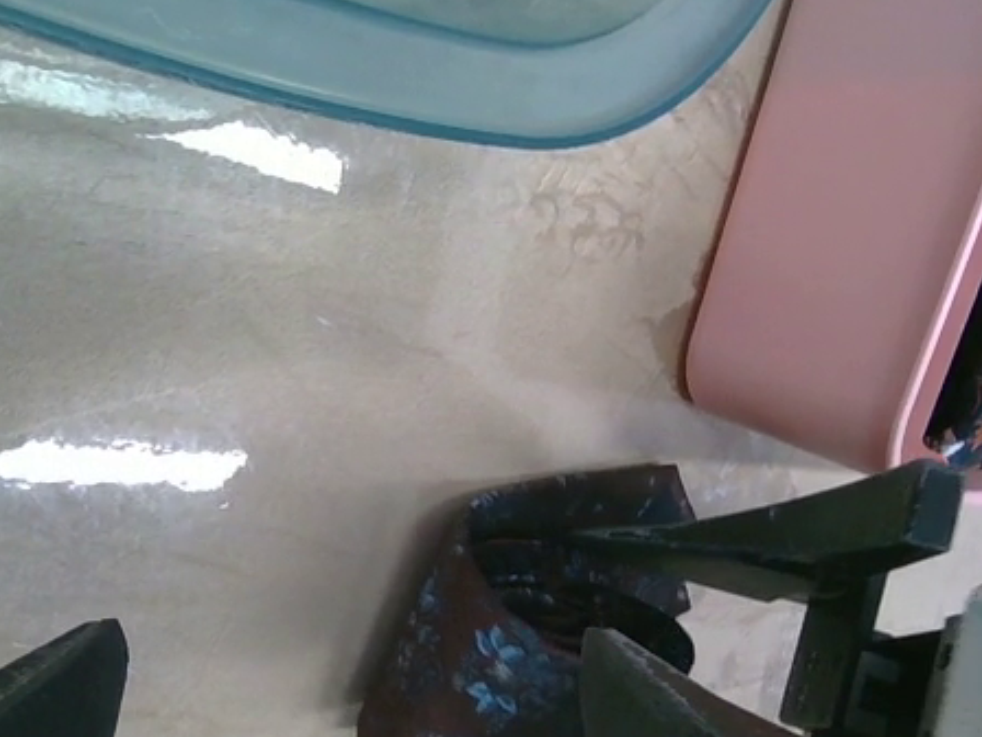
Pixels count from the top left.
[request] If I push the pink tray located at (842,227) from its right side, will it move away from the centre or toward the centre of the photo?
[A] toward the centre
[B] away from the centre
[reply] A
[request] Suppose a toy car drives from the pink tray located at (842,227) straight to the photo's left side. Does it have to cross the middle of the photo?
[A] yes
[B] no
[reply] A
